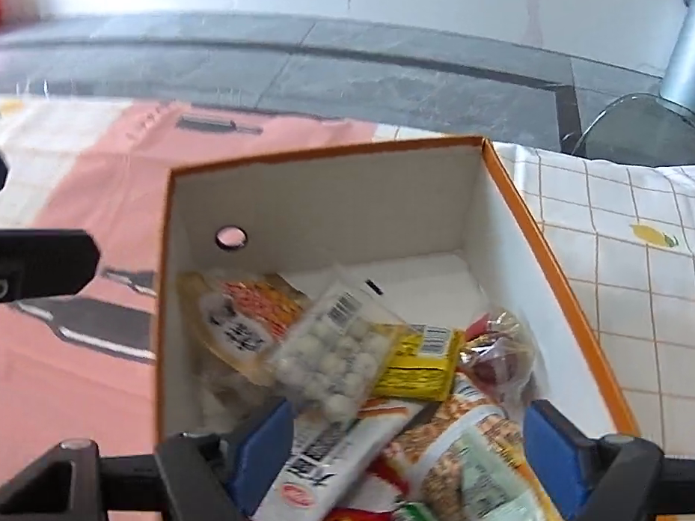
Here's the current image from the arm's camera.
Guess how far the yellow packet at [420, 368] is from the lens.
~33.8 cm
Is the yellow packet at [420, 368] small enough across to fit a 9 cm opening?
yes
